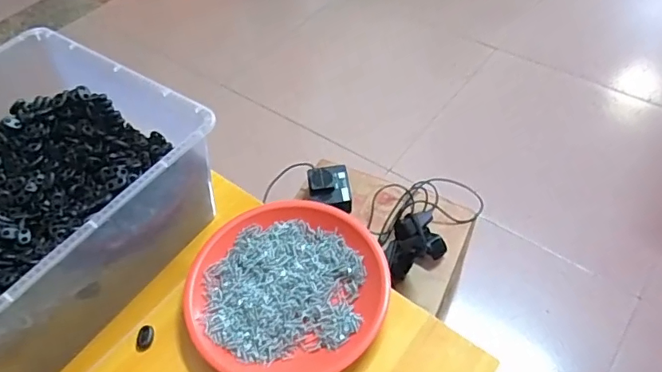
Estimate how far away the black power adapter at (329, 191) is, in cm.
90.0
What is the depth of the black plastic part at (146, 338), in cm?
48.7
